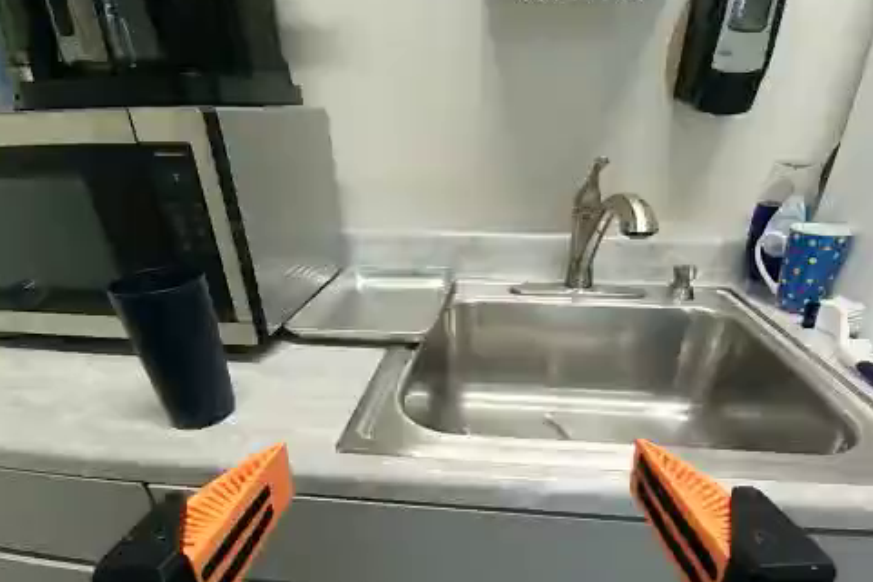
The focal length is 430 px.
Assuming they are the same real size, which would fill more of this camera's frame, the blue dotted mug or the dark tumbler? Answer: The dark tumbler
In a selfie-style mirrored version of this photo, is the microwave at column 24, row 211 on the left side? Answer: No
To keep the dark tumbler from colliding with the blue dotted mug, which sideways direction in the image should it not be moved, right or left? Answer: Right
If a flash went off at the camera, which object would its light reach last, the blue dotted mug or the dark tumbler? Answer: The blue dotted mug
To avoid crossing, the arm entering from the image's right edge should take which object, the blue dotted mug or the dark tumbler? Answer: The blue dotted mug
